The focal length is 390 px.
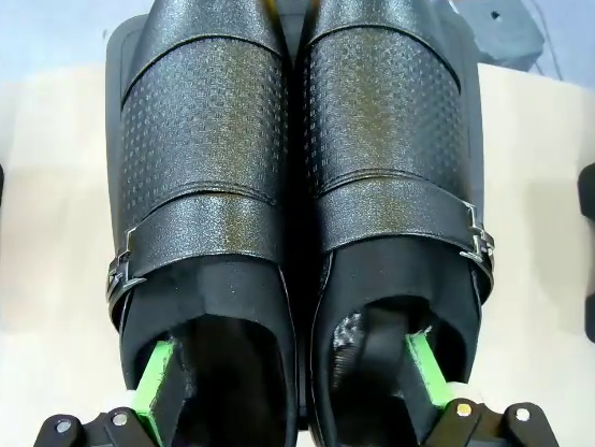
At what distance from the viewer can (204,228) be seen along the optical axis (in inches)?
4.11

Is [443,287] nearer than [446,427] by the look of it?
No

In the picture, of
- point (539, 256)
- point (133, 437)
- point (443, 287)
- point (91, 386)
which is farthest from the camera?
point (539, 256)

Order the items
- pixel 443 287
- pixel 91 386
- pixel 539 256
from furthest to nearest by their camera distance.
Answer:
pixel 539 256 > pixel 91 386 > pixel 443 287

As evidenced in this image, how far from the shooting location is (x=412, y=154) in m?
0.11

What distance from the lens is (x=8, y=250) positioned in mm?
285

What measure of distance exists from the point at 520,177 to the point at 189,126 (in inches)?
12.03

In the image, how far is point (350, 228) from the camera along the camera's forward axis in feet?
0.34

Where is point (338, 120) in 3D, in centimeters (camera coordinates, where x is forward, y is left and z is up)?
(11.4, -1.2, 3.1)

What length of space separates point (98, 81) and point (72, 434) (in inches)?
12.60

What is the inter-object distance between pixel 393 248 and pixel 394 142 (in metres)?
0.03

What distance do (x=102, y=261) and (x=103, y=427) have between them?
23.5 cm

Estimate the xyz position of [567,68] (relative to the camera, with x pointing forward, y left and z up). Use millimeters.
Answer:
(1099, -982, 576)

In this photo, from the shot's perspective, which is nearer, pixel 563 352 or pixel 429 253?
pixel 429 253

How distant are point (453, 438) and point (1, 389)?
0.38 metres

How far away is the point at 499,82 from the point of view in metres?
0.32

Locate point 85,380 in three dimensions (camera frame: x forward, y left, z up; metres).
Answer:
(0.274, 0.178, -0.130)

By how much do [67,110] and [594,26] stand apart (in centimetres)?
183.1

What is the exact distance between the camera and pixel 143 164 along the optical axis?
0.12 m

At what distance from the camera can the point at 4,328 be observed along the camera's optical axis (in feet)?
0.90

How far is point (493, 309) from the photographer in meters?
0.29

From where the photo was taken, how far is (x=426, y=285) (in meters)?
0.10

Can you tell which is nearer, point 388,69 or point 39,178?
point 388,69
